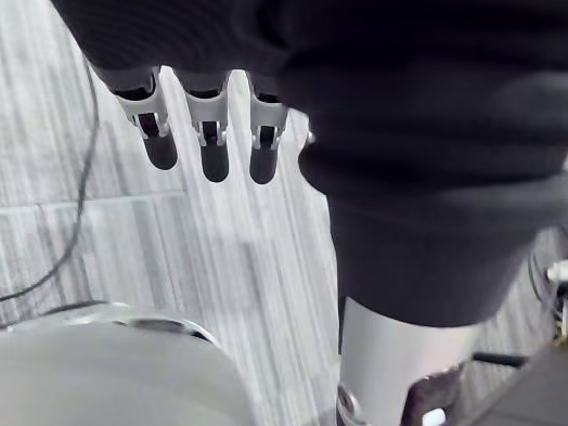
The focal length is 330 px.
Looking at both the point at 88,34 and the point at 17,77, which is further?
the point at 17,77

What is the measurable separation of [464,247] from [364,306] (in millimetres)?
23

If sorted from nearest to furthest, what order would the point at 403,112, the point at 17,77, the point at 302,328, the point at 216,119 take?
1. the point at 403,112
2. the point at 216,119
3. the point at 17,77
4. the point at 302,328

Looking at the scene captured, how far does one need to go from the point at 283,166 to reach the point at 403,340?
0.79m

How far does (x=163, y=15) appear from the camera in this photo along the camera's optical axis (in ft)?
0.20

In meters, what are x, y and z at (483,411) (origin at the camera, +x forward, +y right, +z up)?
(0.686, 0.426, -0.423)

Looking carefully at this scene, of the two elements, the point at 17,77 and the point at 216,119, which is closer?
the point at 216,119

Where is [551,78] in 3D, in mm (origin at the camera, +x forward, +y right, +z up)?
(42, 33, 17)

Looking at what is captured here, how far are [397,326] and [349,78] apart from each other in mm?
46

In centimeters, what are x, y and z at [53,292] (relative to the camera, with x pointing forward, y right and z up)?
(52.7, -38.3, -13.2)

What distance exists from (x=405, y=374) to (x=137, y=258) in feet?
2.05

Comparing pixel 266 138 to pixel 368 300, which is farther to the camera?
pixel 266 138

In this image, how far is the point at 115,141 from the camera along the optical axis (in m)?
0.62

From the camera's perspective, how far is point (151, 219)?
0.63 meters

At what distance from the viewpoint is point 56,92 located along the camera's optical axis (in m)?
0.57

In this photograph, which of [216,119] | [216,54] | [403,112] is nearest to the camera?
[403,112]

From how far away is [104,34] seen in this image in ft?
0.23

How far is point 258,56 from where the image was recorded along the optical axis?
64mm

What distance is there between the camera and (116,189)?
60.5 cm

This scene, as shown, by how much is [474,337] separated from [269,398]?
30.55 inches

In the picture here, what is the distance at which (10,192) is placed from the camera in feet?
1.69

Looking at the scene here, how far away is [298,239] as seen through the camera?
32.83 inches

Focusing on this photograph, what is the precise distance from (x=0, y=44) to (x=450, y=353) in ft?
2.48
